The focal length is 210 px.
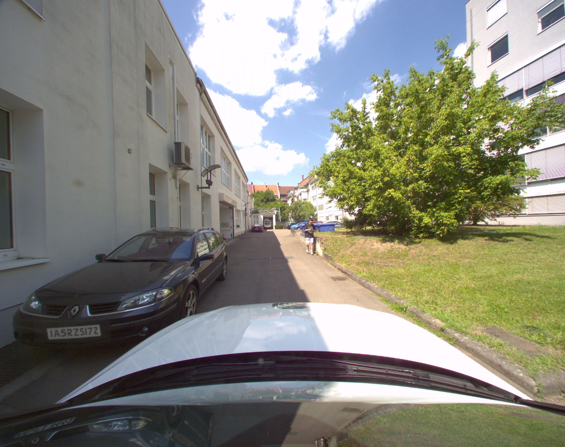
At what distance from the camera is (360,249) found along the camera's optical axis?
8.24 metres

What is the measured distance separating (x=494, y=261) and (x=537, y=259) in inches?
41.4

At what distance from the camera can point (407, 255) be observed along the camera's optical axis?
6963 millimetres

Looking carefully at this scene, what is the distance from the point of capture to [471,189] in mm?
7977

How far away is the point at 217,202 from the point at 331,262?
990 cm

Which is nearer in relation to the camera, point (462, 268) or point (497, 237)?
point (462, 268)

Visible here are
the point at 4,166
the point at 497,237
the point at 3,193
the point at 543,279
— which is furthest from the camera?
the point at 497,237

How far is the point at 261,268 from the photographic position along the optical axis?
24.5ft

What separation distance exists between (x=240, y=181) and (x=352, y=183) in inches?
794

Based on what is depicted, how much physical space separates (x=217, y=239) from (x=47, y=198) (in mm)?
3166

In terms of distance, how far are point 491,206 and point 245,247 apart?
15711 mm

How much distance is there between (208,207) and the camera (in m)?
13.2

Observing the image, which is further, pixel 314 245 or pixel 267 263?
pixel 314 245

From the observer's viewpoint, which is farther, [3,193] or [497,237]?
[497,237]

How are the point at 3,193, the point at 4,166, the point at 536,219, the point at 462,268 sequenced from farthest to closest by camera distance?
the point at 536,219 → the point at 462,268 → the point at 3,193 → the point at 4,166

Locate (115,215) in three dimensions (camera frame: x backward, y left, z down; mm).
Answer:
(-4648, 3755, -145)

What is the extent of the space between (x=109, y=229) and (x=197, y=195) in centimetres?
598

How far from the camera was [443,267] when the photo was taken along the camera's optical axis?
5.54m

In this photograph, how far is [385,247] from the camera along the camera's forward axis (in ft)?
26.2

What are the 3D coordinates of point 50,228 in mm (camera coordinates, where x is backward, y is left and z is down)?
(-3312, 3704, 97)

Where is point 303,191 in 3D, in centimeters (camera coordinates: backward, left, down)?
(-6644, -529, -936)

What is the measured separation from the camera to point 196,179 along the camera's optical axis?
10201mm

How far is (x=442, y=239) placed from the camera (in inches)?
326
